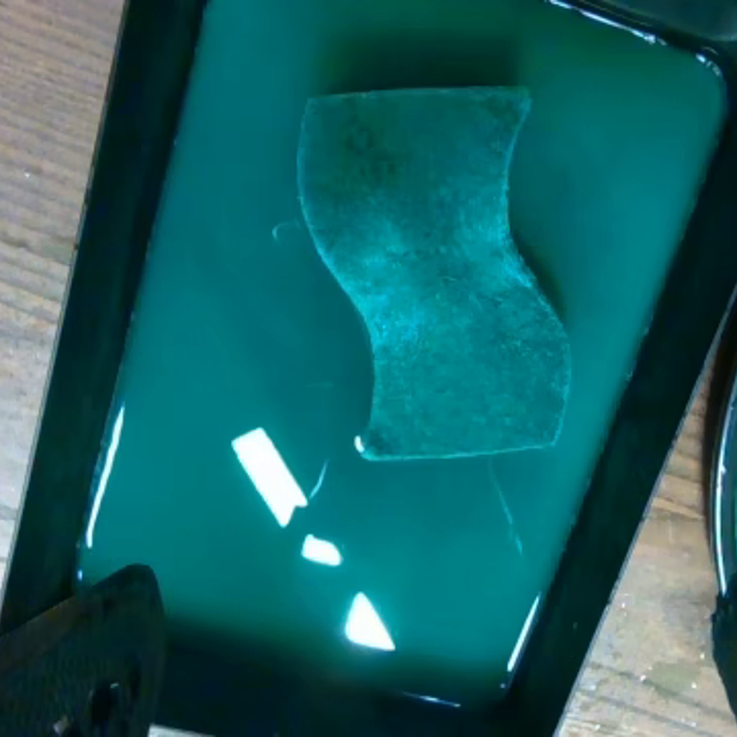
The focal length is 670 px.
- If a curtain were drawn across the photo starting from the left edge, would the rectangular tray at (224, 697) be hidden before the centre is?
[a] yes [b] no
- [a]
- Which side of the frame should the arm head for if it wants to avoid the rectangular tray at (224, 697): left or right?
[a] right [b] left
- [a]
